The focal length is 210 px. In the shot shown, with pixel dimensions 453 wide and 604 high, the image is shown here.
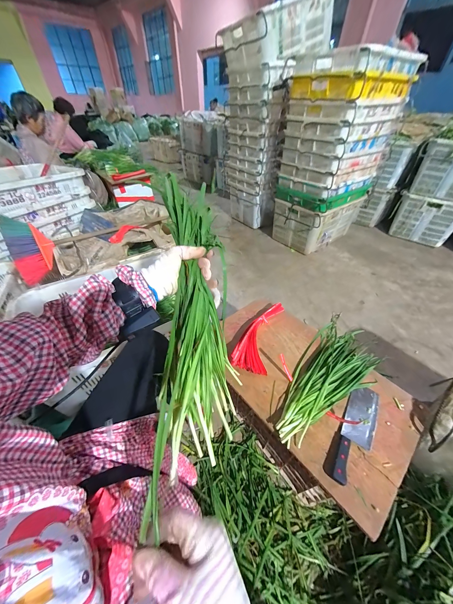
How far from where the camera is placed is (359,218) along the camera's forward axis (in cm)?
216.2

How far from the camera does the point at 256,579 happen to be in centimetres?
51.3

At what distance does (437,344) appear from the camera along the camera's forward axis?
111.7cm

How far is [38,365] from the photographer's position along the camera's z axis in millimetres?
278

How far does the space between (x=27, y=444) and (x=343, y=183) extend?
71.72 inches

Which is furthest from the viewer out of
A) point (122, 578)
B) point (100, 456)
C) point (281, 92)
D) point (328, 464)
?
point (281, 92)

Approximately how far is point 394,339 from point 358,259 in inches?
32.58

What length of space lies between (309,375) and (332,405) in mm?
91

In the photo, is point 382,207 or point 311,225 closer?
point 311,225

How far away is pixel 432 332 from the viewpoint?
1.18 metres

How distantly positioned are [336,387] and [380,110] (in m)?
1.59

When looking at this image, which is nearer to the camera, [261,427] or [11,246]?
[261,427]

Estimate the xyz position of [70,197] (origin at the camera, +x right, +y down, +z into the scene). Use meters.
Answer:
(-0.934, -0.628, 1.285)

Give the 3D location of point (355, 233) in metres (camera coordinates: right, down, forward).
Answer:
(1.200, -0.634, 1.998)

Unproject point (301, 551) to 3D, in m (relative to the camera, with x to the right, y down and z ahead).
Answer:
(0.203, 0.672, 0.577)

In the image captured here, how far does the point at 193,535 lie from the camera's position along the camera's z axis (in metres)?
0.21

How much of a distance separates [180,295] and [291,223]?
1524 millimetres

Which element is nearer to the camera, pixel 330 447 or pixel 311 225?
pixel 330 447

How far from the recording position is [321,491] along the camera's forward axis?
1.799 ft

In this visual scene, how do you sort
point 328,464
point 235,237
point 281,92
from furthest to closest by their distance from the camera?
point 235,237, point 281,92, point 328,464

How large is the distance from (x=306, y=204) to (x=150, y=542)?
171.7cm

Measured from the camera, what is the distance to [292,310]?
1293mm

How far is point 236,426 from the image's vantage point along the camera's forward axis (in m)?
0.80
